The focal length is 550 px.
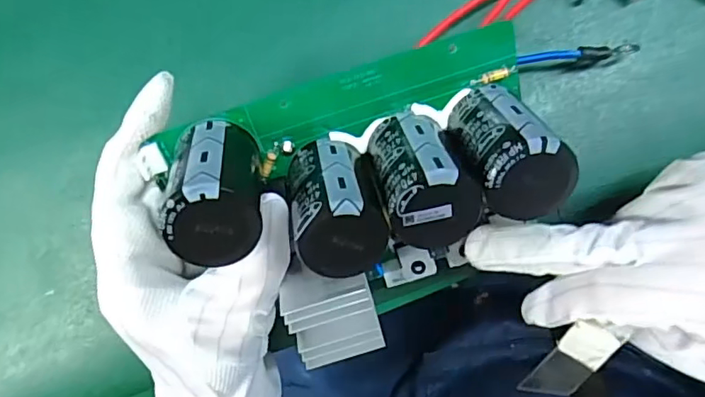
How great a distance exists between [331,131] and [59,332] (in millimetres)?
210

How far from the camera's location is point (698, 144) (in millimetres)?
271

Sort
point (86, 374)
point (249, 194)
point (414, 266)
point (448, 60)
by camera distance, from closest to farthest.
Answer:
point (249, 194) < point (448, 60) < point (414, 266) < point (86, 374)

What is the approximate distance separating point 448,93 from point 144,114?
124mm

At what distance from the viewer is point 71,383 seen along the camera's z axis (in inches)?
12.57

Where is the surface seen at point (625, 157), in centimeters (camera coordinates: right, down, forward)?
(13.7, -2.0, 27.6)

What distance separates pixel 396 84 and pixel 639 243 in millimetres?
112

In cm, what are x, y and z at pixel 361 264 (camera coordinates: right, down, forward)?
(0.3, 2.5, 20.8)

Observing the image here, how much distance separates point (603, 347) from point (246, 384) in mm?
156

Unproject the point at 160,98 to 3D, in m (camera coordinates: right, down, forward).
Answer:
(-0.076, -0.040, 0.220)

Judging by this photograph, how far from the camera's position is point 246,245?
0.20 meters

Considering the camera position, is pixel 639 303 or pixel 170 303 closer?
pixel 639 303

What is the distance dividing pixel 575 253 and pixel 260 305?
0.13 meters

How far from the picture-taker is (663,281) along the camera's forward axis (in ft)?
0.65

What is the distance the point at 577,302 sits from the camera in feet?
0.71

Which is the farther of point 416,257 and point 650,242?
point 416,257

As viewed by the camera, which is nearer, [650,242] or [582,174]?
[650,242]

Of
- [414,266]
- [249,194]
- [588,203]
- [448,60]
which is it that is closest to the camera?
[249,194]

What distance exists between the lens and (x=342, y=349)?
237 mm

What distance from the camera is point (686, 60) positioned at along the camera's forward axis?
0.885ft

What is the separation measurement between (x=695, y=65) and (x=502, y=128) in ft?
0.45

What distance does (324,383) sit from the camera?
1.351 feet

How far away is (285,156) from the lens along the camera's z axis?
0.24 m
